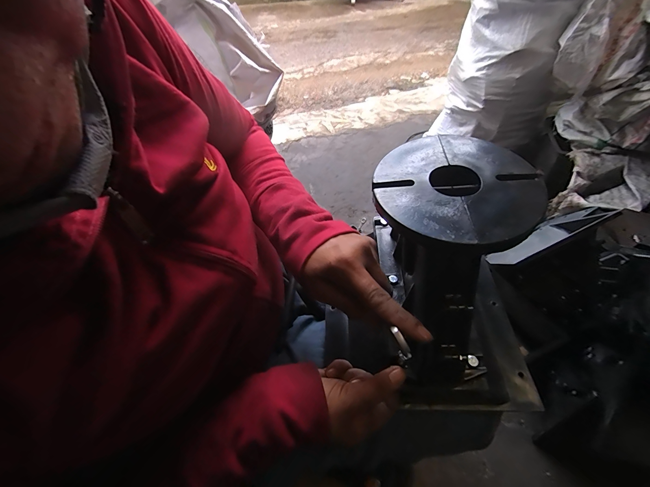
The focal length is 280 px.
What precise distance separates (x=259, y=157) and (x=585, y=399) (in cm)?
80.4

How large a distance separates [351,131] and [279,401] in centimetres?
154.1

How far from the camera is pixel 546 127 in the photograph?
3.607 ft

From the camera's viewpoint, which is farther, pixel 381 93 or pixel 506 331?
pixel 381 93

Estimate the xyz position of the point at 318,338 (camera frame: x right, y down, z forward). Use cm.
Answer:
(-0.8, 12.8, 37.6)

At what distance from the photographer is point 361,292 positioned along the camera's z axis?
0.227 m

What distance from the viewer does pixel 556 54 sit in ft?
3.153

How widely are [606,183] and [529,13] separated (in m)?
0.644

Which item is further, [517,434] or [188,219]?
[517,434]

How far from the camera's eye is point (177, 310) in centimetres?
19.6

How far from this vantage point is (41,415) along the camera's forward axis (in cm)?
12.8

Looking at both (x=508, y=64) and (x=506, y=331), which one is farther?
(x=508, y=64)

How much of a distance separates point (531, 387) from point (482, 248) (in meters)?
0.247

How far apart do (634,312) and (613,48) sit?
33.38 inches

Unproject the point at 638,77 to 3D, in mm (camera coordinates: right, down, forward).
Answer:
(978, -520, 877)

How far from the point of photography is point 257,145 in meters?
0.372

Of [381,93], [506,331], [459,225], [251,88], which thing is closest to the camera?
[459,225]

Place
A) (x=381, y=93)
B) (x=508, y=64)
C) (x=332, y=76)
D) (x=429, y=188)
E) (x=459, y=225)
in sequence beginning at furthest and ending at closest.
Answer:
(x=332, y=76) > (x=381, y=93) > (x=508, y=64) > (x=429, y=188) > (x=459, y=225)

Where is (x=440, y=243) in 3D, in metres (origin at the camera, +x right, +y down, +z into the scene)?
(0.075, 0.000, 0.182)

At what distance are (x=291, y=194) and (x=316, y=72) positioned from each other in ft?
8.648

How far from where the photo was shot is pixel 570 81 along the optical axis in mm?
952

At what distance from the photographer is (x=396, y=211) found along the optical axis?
19.9 centimetres

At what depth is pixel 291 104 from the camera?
6.848ft
